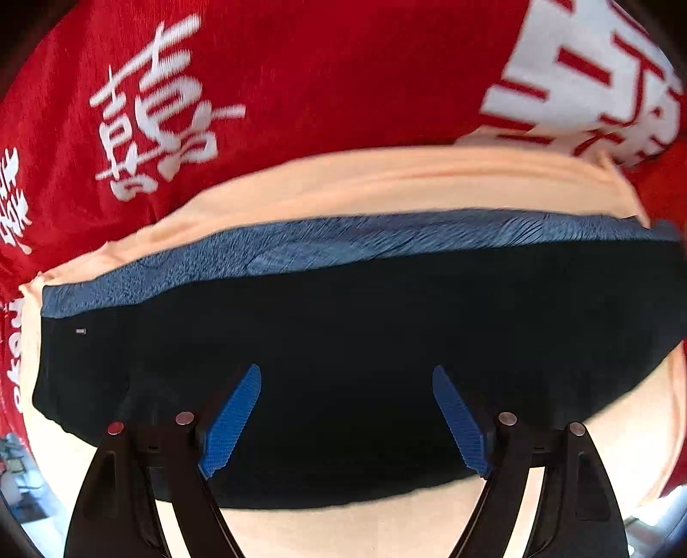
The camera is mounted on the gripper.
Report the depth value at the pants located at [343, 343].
6.1 inches.
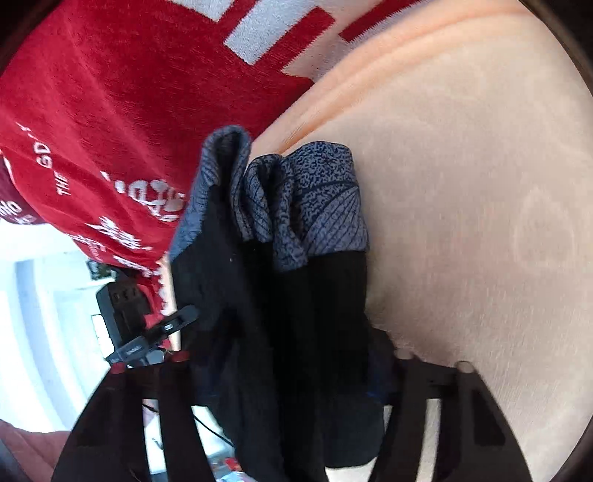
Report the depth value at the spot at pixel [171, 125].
5.9 inches.
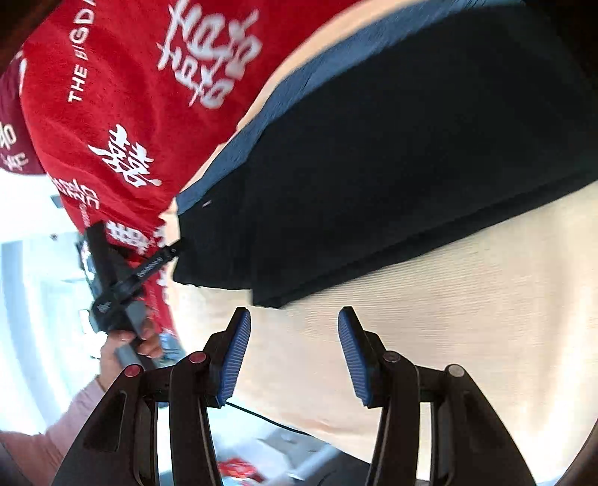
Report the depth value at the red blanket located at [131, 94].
8.8 inches.
